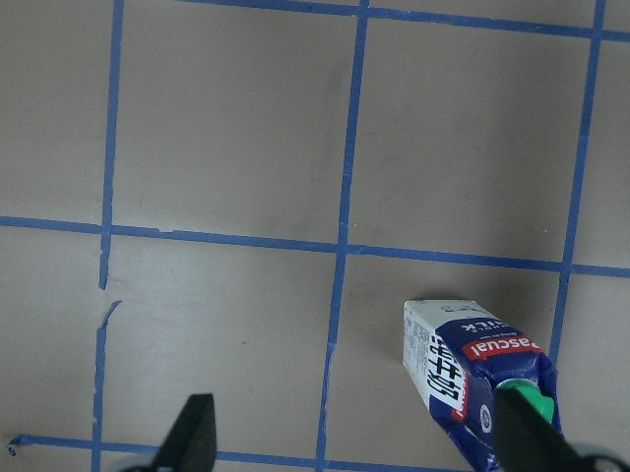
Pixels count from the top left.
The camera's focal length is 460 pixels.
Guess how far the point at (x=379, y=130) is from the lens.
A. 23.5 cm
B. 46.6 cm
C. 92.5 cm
B
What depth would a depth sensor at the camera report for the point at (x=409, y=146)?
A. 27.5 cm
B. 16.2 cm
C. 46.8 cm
C
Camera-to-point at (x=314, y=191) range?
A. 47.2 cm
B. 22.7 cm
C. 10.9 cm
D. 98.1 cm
A
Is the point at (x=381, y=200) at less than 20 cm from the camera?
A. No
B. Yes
A
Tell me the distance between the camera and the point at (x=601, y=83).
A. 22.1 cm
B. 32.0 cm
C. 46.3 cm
C
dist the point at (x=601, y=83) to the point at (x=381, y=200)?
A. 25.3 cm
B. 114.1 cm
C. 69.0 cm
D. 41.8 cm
A
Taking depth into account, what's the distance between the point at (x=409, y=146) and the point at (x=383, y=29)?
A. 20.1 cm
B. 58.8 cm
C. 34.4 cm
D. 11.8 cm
D
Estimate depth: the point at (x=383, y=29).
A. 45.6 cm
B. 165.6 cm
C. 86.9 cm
A
